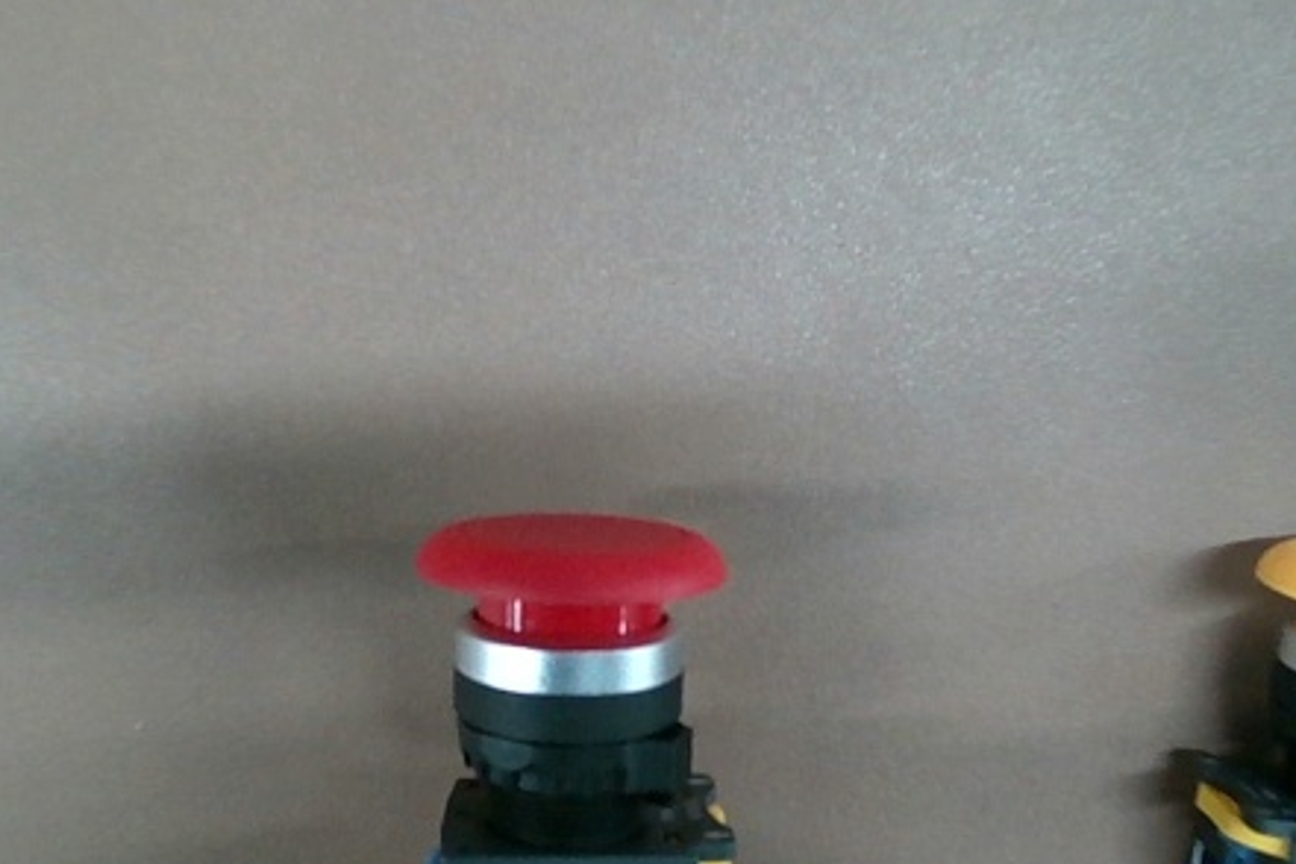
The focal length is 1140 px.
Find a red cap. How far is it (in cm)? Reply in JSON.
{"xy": [559, 577], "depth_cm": 13.4}
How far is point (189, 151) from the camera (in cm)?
16.9
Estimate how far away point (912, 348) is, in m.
0.172
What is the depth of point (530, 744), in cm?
13.6
